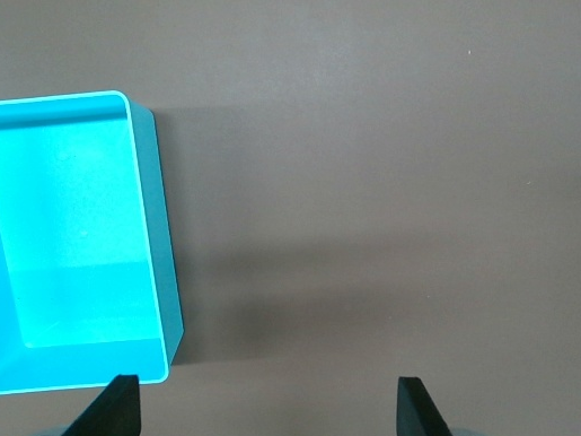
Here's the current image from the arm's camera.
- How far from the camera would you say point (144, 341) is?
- 58.4 centimetres
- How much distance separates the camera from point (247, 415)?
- 60.8 centimetres
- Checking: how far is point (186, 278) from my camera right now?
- 57.4 centimetres
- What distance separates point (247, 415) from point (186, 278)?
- 21.3 centimetres
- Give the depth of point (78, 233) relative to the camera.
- 56.4 centimetres
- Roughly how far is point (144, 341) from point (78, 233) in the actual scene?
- 16.6 centimetres
